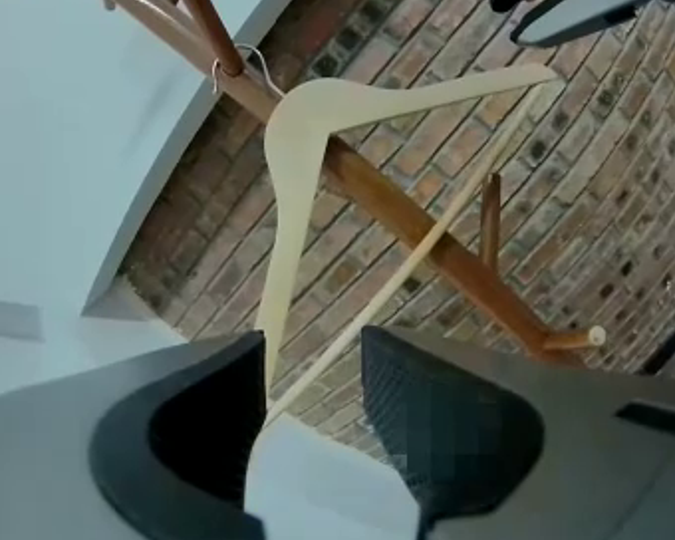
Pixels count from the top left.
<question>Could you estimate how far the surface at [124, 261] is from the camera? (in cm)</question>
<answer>About 65.0 centimetres</answer>
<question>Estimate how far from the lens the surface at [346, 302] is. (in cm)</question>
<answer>About 63.3 centimetres</answer>
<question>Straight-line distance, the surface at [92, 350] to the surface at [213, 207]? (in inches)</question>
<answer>About 16.7 inches</answer>
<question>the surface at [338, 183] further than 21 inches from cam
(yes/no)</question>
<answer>No</answer>
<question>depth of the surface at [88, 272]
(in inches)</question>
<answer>About 20.0 inches</answer>
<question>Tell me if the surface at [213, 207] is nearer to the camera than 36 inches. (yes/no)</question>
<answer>Yes</answer>
